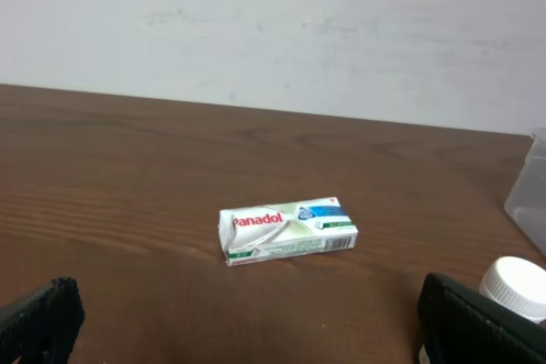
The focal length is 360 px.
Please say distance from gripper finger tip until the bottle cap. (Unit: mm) Close to 162 mm.
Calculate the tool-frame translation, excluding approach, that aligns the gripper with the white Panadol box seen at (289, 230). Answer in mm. Move the gripper 42 mm to the right and 119 mm down.
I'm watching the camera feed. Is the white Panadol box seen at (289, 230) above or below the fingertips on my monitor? The white Panadol box seen at (289, 230) appears above the fingertips in the image.
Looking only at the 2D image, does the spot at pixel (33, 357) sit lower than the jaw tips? Yes.
